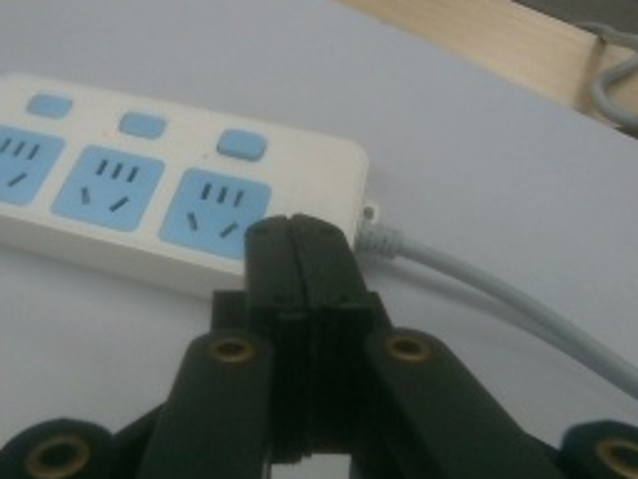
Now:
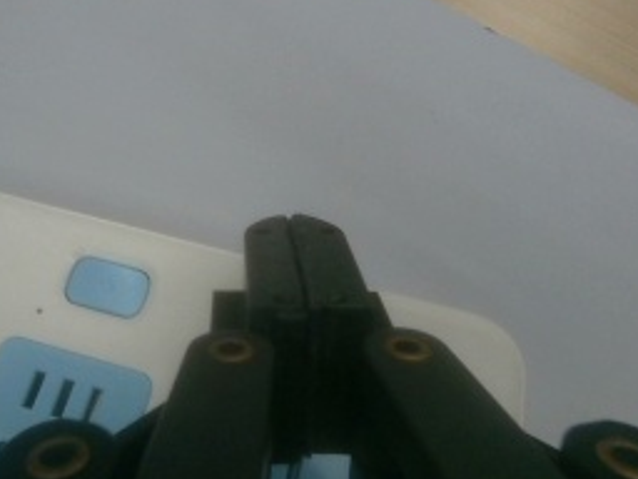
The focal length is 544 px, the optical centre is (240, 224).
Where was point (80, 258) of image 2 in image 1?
[127, 113]
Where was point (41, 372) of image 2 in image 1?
[105, 160]
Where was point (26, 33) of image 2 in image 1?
[91, 26]
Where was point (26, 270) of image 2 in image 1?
[97, 118]
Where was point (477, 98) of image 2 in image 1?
[373, 61]
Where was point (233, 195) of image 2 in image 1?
[216, 110]
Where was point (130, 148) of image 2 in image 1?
[155, 85]
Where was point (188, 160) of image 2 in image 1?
[190, 92]
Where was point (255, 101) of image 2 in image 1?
[233, 61]
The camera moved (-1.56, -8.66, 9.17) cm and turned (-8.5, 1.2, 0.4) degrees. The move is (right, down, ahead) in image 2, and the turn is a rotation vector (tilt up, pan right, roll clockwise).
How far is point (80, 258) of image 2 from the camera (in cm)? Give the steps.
Match in image 1: (127, 113)
Lens distortion: small
With the camera's turn undone = (127, 113) rotated by (8.5, -1.2, -0.4) degrees = (109, 26)
Parallax in y = 26 - 258 = -232 px
Pixels from centre = 26 - 224 = -198 px
Depth = (focal length × move down - pixels from centre × move ahead) / parallax = (544 × (-8.66) - (-198) × 9.17) / (-232) = (-4711.04 - (-1815.66)) / (-232) = -2895.38 / (-232) = 12.5 cm
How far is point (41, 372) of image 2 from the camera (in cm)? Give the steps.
Match in image 1: (105, 160)
Lens distortion: small
With the camera's turn undone = (105, 160) rotated by (8.5, -1.2, -0.4) degrees = (88, 77)
Parallax in y = 77 - 372 = -295 px
Pixels from centre = 77 - 224 = -147 px
Depth = (focal length × move down - pixels from centre × move ahead) / parallax = (544 × (-8.66) - (-147) × 9.17) / (-295) = (-4711.04 - (-1347.99)) / (-295) = -3363.05 / (-295) = 11.4 cm
